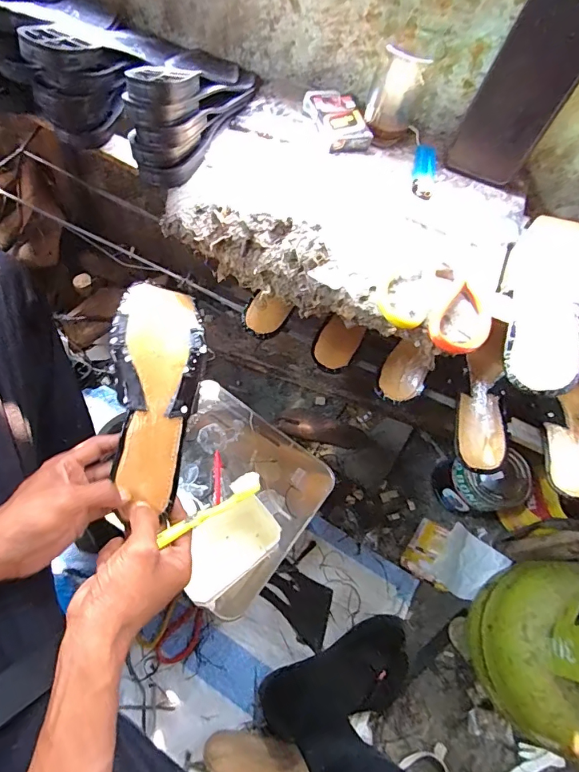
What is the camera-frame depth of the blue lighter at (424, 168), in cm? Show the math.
Opposite edges: (428, 145), (420, 198)
True size across the view ≈ 6.1 cm
Size in the image = sqrt((428 - 420)^2 + (198 - 145)^2) = 54 px
Focal length ≈ 450 px
Distance = focal length * true size / size in the image = 450 * 6.1 / 54 = 50.8 cm
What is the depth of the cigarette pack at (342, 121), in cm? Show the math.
Opposite edges: (319, 90), (359, 151)
True size across the view ≈ 8.7 cm
Size in the image = sqrt((359 - 319)^2 + (151 - 90)^2) = 73 px
Distance = focal length * true size / size in the image = 450 * 8.7 / 73 = 53.6 cm
